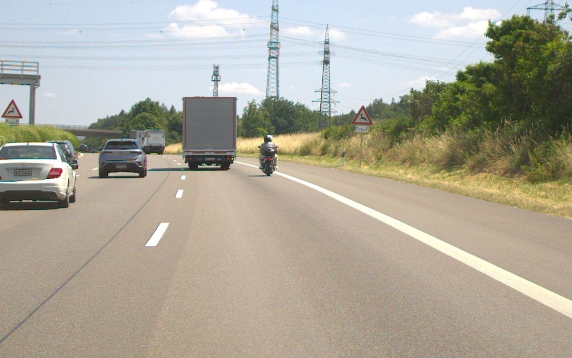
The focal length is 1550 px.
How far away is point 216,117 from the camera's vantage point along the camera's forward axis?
72.8 meters

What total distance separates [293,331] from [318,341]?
47 centimetres

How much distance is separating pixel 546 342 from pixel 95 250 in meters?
10.3

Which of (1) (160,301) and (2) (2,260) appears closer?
(1) (160,301)

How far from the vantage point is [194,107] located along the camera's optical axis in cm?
7233

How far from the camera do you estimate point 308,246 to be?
71.4 ft

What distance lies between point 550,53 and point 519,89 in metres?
6.37

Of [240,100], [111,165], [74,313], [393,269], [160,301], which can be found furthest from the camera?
[240,100]

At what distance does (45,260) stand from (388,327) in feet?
24.6

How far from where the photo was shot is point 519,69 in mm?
63288

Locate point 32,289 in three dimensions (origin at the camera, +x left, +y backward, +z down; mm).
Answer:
(2523, -15438, 1093)

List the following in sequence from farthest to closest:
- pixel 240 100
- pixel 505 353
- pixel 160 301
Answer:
pixel 240 100
pixel 160 301
pixel 505 353

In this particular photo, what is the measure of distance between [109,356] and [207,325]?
1989 millimetres

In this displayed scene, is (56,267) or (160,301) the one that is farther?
(56,267)

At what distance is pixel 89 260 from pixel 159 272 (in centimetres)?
185

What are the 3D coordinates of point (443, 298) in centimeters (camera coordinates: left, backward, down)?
(-150, -1476, 113)

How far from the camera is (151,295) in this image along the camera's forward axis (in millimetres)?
15045

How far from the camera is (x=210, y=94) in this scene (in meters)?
72.9

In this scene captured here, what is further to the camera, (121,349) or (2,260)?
(2,260)

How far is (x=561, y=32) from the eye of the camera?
57.3m

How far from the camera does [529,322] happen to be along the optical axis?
12.9 metres

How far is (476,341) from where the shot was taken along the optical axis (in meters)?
11.6

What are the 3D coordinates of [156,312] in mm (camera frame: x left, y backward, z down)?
(1127, -13476, 1146)
